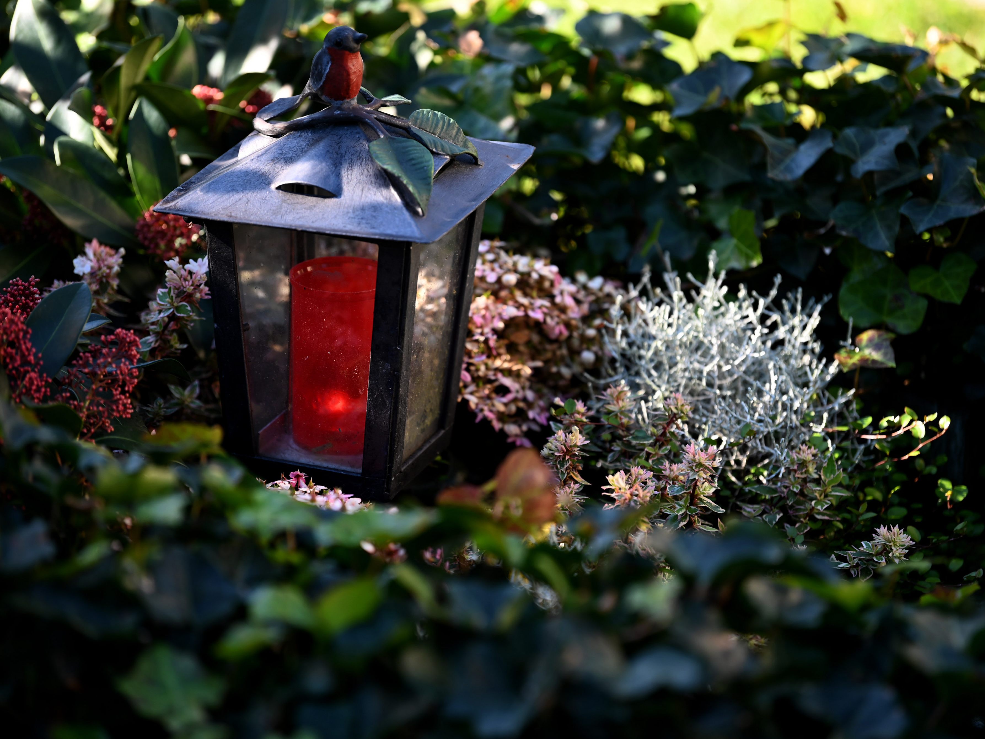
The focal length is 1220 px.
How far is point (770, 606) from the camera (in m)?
0.479
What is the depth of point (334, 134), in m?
0.688
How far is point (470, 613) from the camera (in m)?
0.477
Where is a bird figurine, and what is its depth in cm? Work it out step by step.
Pixel: (338, 66)
Opposite edges: (327, 99), (349, 27)
Size in pixels = sqrt((349 - 327)^2 + (99 - 27)^2) = 75 px
Actual size ≈ 4.3 cm
Depth = focal length * actual size / size in pixels = 1220 * 4.3 / 75 = 69.9 cm
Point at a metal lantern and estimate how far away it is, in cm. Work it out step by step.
Pixel: (342, 290)
Opposite edges: (334, 483), (350, 29)
Size in pixels = sqrt((350 - 334)^2 + (483 - 29)^2) = 454 px
Actual size ≈ 26.9 cm
Depth = focal length * actual size / size in pixels = 1220 * 26.9 / 454 = 72.3 cm
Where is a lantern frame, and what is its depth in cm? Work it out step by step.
Pixel: (359, 217)
Opposite edges: (324, 128), (368, 498)
Size in pixels = sqrt((368 - 324)^2 + (498 - 128)^2) = 373 px
Actual size ≈ 20.9 cm
Depth = focal length * actual size / size in pixels = 1220 * 20.9 / 373 = 68.4 cm
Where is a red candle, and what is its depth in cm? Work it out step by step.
Pixel: (330, 353)
Opposite edges: (326, 453), (334, 256)
Size in pixels = sqrt((334 - 326)^2 + (453 - 256)^2) = 197 px
Actual size ≈ 11.9 cm
Depth = focal length * actual size / size in pixels = 1220 * 11.9 / 197 = 73.7 cm
